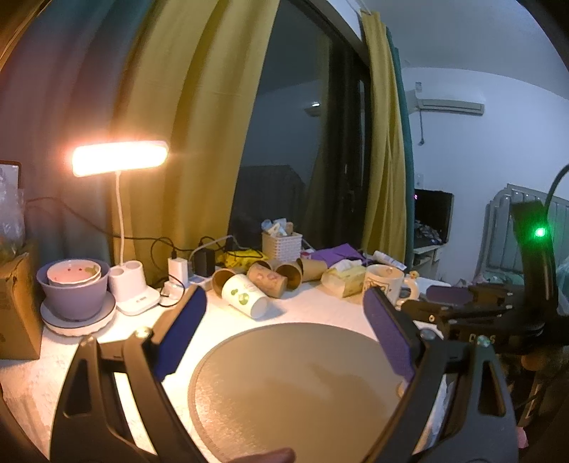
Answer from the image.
> If a cloth were dragged sideways across the view toward the left, which would be the final one it met, the desk lamp or the paper cup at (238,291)?
The desk lamp.
> For a viewer looking at a mirror reflection of this photo, which item sits on the left-hand side, the desk lamp or the paper cup?
The paper cup.
